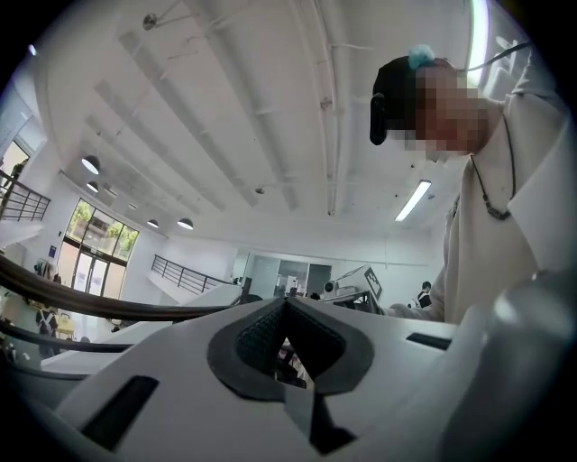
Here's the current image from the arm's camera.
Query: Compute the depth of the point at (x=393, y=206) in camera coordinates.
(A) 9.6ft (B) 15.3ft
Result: A
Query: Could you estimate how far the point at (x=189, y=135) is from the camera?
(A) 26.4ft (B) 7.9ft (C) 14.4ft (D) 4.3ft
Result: B
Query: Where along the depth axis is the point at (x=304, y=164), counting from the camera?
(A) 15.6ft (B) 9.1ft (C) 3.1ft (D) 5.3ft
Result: B
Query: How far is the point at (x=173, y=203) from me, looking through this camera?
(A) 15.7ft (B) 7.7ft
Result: A
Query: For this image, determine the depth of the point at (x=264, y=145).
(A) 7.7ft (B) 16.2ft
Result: A
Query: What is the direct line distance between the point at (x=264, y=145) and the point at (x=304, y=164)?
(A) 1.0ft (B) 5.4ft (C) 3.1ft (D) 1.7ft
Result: C
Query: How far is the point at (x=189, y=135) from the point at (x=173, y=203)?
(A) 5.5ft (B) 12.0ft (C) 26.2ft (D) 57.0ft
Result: B
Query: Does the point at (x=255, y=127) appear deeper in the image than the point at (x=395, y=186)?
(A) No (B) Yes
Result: A
